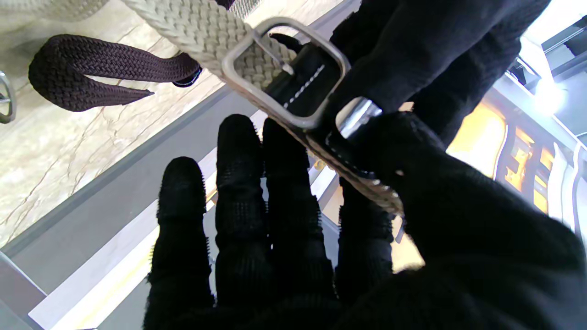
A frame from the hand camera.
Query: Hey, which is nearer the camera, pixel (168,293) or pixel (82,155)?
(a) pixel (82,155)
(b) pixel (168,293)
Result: b
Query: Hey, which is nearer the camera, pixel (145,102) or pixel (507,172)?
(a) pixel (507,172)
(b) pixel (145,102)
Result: b
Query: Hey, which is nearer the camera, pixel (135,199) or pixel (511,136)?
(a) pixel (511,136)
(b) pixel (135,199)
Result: b
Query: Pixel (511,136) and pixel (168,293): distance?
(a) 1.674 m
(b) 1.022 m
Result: b
